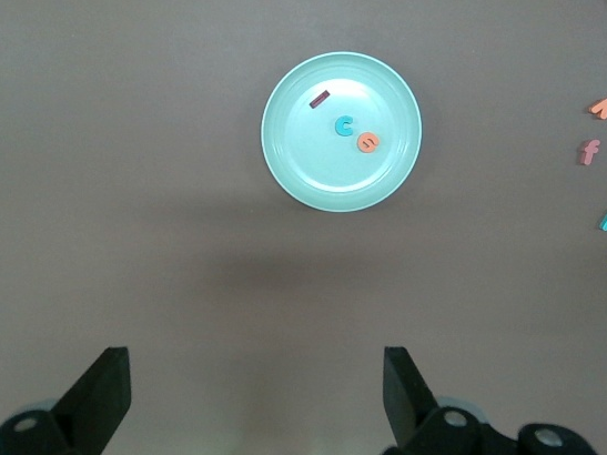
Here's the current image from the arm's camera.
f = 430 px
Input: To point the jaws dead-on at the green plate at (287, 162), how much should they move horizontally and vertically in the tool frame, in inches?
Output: right: 0.5 inches, up: 2.7 inches
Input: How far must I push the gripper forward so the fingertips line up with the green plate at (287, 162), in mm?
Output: approximately 395 millimetres
